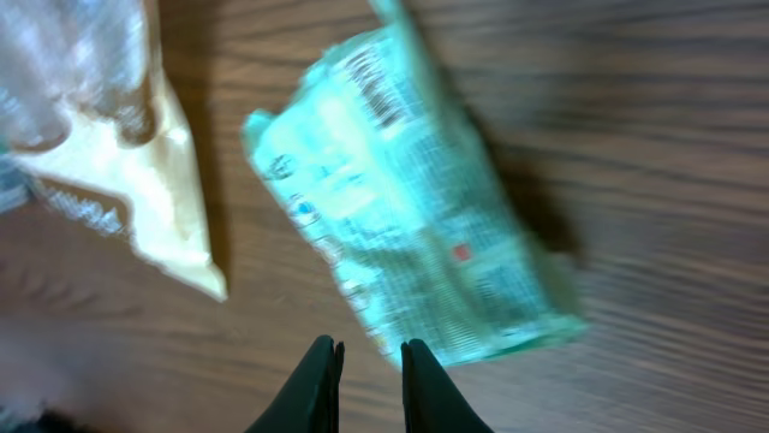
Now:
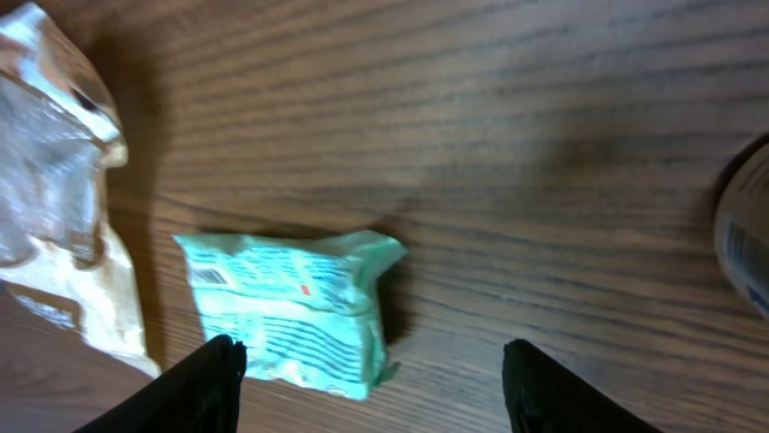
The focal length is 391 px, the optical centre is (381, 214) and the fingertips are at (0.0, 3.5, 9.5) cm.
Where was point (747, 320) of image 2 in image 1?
out of view
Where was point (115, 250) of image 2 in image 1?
[171, 119]
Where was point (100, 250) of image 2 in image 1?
[153, 119]
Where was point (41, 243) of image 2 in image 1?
[75, 114]
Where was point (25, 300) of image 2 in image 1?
[58, 199]
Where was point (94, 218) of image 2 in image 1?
[142, 66]
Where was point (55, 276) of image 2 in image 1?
[96, 160]
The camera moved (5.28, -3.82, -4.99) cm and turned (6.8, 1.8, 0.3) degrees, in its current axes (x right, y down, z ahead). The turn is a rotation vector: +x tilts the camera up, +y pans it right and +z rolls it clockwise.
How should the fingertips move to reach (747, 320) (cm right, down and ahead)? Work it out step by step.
Match in image 1: out of view, so can't triangulate
Depth by eye ≈ 12.8 cm
Right of the camera = (x − centre x) × depth ÷ focal length = (747 − 381) × 12.8 ÷ 391 = 12.0 cm
Down from the camera = (y − centre y) × depth ÷ focal length = (320 − 214) × 12.8 ÷ 391 = 3.5 cm
From the fingertips = (right, down, depth) − fingertips = (12.0, 3.5, 12.8) − (0.0, 3.5, 9.5) = (12.0, 0.0, 3.3) cm
Between the fingers? no
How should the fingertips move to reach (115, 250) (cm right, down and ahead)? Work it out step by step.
Match in image 1: (171, 119)
Lens distortion: small
Without the rotation = (171, 119) rotated by (-6.8, -1.8, -0.3) degrees = (159, 167)
Parallax in y = 167 − 250 = -83 px
Pixels from centre = 167 − 214 = -47 px
Depth = (focal length × move down − pixels from centre × move ahead) ÷ parallax = (391 × (-3.82) − (-47) × (-4.99)) ÷ (-83) = (-1493.62 − 234.53) ÷ (-83) = -1728.15 ÷ (-83) = 20.8 cm
Right of the camera = (x − centre x) × depth ÷ focal length = (115 − 381) × 20.8 ÷ 391 = -14.2 cm
Down from the camera = (y − centre y) × depth ÷ focal length = (250 − 214) × 20.8 ÷ 391 = 1.9 cm
From the fingertips = (right, down, depth) − fingertips = (-14.2, 1.9, 20.8) − (0.0, 3.5, 9.5) = (-14.2, -1.6, 11.3) cm
Between the fingers? no
